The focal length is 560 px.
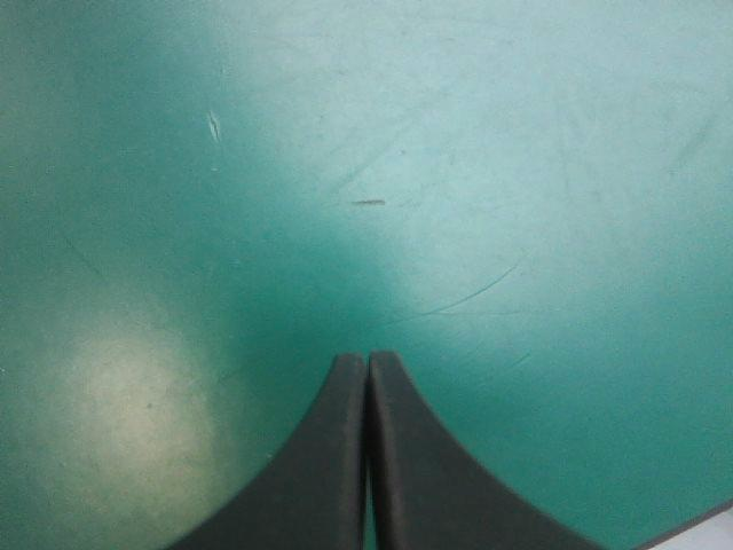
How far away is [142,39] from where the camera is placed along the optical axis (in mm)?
167

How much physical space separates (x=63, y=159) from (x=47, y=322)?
4.8 cm

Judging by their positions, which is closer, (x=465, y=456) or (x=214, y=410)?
(x=465, y=456)

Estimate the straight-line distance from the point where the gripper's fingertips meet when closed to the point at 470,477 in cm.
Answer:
4.9

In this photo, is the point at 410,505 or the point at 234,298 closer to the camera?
the point at 410,505

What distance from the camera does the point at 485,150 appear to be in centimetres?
16.9

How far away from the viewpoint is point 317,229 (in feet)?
0.552

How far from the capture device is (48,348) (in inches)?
6.55

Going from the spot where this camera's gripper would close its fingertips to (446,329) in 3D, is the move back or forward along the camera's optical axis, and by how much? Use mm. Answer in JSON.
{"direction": "forward", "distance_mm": 49}

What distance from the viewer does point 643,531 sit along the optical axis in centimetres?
17.0

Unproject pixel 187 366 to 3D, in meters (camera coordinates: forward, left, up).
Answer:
(0.167, 0.051, -0.035)

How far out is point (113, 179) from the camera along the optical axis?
0.547 ft

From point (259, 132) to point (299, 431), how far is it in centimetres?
10.5

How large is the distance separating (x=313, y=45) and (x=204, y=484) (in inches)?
5.24

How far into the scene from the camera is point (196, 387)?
0.549 ft

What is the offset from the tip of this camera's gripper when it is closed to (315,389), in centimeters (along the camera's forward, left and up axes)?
(4.8, 1.5, -1.1)

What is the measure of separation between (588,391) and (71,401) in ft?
0.498

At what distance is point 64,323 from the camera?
0.546ft

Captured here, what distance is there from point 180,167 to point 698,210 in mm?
154

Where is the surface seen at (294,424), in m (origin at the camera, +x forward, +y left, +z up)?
(0.168, 0.020, -0.053)

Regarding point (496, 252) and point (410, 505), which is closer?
point (410, 505)

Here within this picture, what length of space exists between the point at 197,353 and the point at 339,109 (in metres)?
0.083

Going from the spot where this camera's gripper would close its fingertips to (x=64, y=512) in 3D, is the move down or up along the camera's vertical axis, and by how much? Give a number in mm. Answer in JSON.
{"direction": "down", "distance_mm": 46}

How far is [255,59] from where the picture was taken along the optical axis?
16.8cm

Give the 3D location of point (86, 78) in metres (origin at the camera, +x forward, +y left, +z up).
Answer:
(0.167, 0.080, 0.049)
